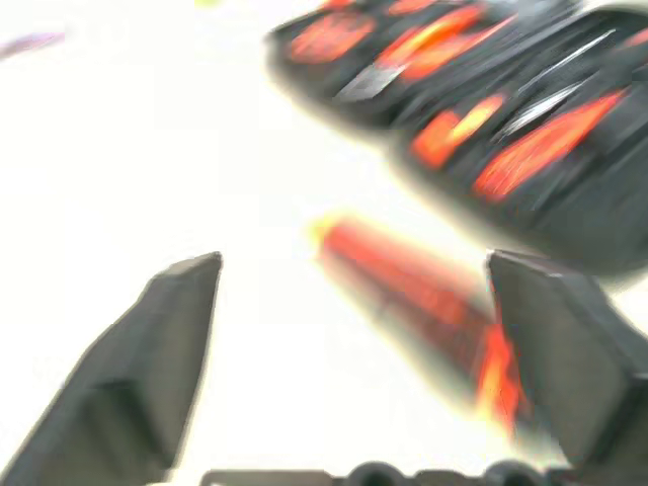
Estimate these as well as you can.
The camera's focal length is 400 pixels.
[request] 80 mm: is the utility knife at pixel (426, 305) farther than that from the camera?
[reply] yes
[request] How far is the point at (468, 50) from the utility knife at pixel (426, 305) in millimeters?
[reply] Around 191 mm, point to point.
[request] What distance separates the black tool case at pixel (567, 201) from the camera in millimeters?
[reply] Approximately 175 mm.
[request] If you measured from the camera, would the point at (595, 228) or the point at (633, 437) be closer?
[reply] Looks like the point at (633, 437).
